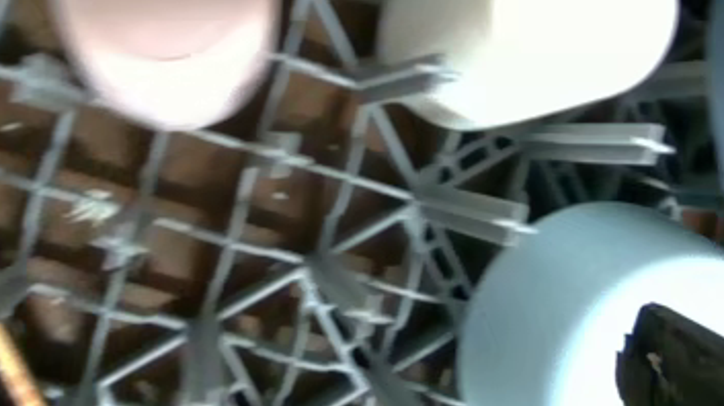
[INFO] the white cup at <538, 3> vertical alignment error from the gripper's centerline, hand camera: 2.5 cm up.
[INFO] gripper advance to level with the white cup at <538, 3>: 11.1 cm.
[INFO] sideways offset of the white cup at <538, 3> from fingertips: 7.1 cm to the right.
